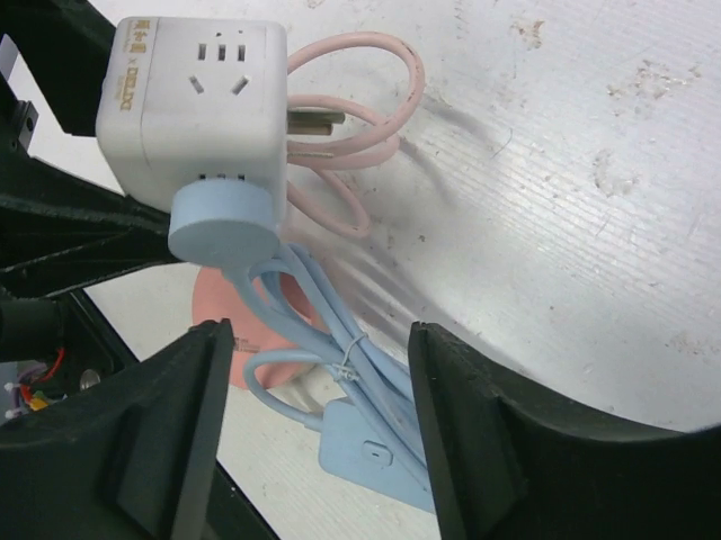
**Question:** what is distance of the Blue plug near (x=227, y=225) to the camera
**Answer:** It's 15 cm away.

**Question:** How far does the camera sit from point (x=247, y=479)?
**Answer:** That's 35 cm.

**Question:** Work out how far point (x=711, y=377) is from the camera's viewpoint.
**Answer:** That's 23 cm.

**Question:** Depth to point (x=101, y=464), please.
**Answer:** 6 cm.

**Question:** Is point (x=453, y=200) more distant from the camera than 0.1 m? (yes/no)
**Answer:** Yes.

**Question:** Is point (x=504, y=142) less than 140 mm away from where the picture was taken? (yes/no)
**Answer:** No.

